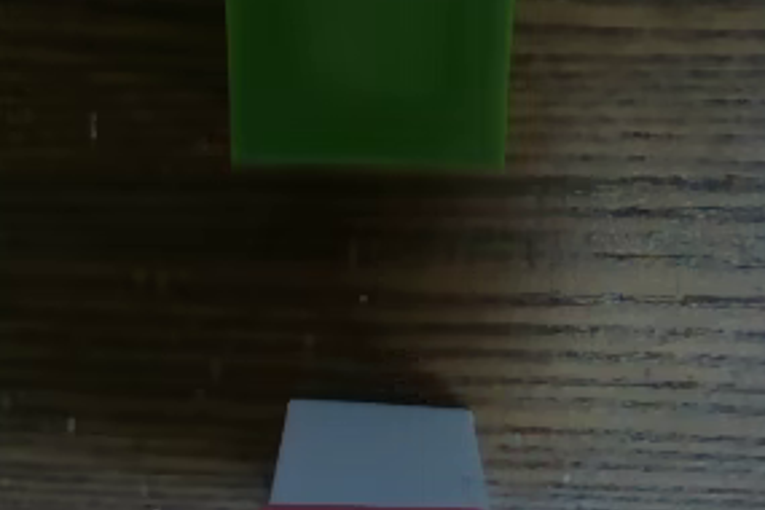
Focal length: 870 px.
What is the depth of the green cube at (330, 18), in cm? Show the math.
True span ~ 2.6 cm
Endpoints: (226, 18), (511, 18)
Span in pixels = 511 - 226 = 285 px
Depth = focal length * true span / span in pixels = 870 * 2.6 / 285 = 7.9 cm
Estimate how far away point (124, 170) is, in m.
0.109
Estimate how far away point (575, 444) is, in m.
0.123
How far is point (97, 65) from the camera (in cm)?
10.5
